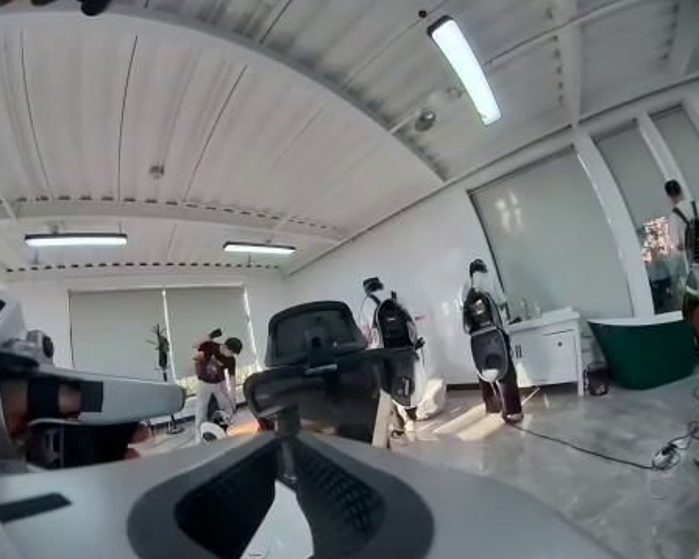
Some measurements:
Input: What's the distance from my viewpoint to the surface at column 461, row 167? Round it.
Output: ~3.0 metres.
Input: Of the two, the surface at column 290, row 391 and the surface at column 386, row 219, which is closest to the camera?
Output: The surface at column 290, row 391.
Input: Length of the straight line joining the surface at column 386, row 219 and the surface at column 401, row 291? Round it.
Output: ~1.2 metres.
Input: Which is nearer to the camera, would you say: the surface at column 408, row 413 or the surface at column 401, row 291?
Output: The surface at column 408, row 413.
